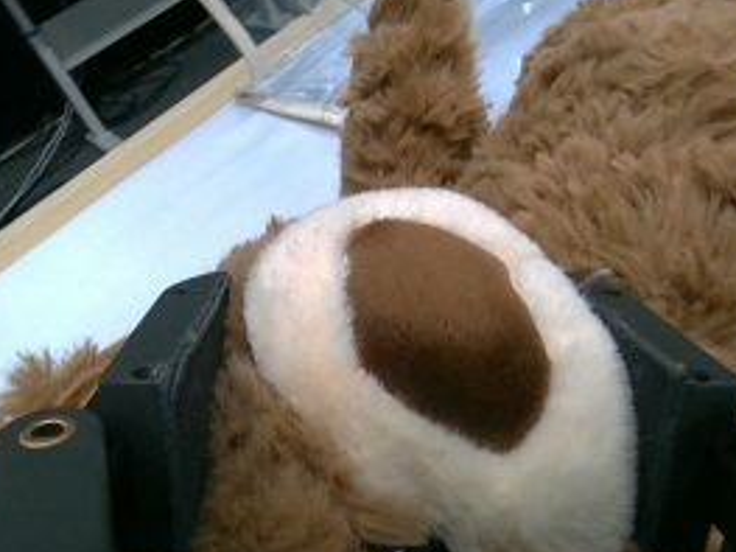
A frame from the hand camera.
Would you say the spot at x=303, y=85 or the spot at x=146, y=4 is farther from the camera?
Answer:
spot at x=146, y=4
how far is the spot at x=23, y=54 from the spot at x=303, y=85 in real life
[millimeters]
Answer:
1784
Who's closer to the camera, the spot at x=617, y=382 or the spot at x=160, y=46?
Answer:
spot at x=617, y=382
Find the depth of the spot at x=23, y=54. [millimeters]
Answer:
1792
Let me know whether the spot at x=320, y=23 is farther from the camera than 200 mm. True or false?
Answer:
true
